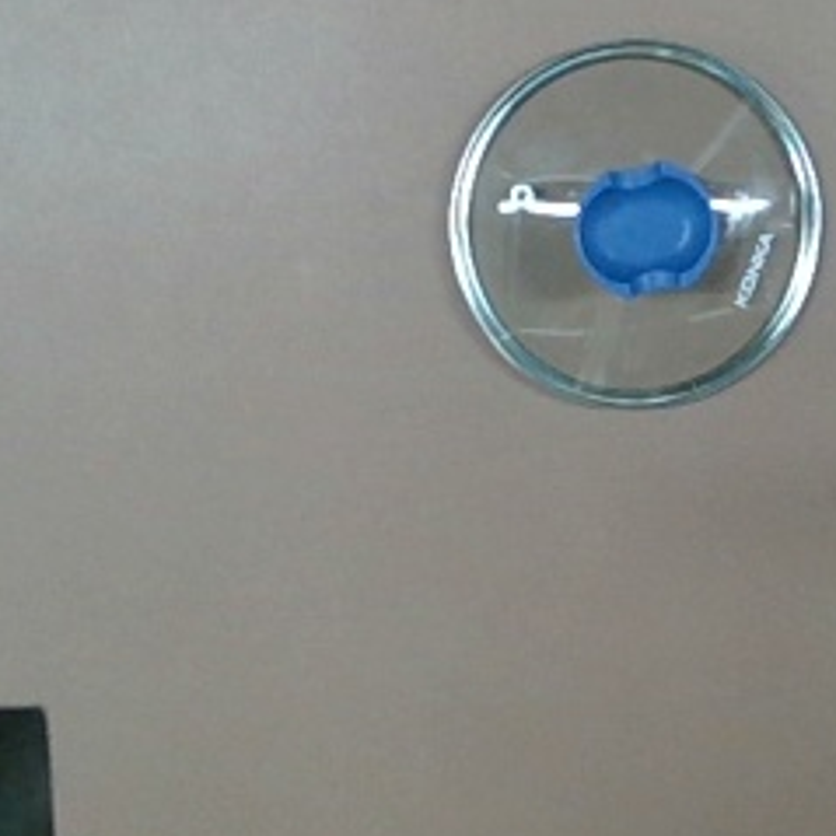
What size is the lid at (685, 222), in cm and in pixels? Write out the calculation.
Actual size: about 17.5 cm
Endpoints: (449, 222), (820, 222)
Size in pixels = 820 - 449 = 371 px
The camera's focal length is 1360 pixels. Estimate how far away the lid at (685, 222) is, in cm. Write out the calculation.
Distance from the camera = focal length * actual size / size in pixels = 1360 * 17.5 / 371 = 64.2 cm
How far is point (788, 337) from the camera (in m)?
0.645
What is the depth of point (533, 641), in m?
0.655
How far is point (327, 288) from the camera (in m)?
0.644
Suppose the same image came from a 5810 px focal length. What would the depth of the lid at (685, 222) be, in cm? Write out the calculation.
Distance from the camera = focal length * actual size / size in pixels = 5810 * 17.5 / 371 = 274.1 cm
